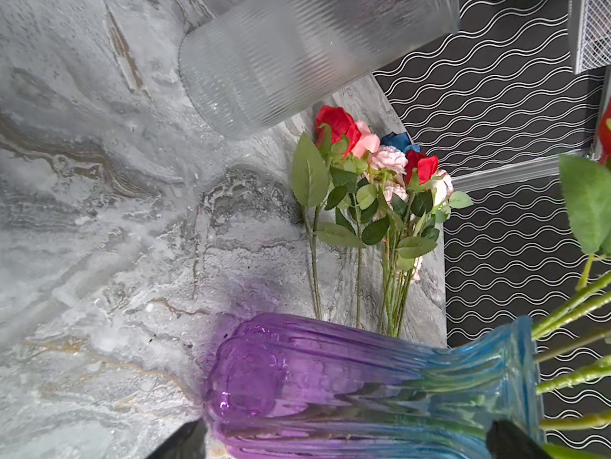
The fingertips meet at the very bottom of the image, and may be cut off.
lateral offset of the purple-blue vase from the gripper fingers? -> right 3 mm
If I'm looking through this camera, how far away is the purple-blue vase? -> approximately 192 mm
